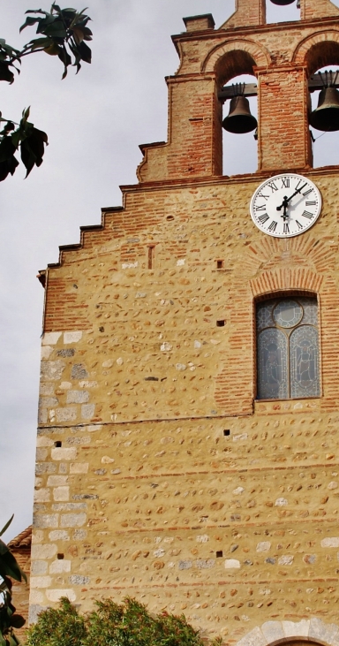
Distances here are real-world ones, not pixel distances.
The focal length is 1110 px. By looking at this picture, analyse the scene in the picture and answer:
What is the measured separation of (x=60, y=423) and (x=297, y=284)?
141 inches

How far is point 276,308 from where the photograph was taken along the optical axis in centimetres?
1466

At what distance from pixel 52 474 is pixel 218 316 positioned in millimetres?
2968

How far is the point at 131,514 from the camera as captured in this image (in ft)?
45.6

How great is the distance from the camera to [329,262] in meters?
14.5

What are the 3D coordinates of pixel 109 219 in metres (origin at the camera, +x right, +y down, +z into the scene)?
(-0.84, -1.43, 15.55)

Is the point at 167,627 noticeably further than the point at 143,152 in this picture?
No

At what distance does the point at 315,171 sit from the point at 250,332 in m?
2.39

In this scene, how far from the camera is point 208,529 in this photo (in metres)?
13.6

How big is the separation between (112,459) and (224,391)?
1676 millimetres

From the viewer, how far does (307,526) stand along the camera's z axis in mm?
13253

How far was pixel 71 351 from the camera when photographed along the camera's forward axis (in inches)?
586

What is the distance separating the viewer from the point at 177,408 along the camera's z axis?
14.2 m

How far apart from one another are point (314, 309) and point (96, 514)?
12.7ft

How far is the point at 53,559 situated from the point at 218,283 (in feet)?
13.7

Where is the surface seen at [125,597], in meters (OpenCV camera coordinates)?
(-0.53, 3.32, 13.32)

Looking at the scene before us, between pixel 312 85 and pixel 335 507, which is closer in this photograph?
pixel 335 507

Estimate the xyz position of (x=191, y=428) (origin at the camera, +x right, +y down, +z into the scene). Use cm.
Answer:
(28, 134, 1410)

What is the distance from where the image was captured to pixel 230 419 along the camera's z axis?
46.0 feet

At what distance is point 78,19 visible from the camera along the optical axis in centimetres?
698

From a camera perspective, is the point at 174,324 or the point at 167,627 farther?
the point at 174,324
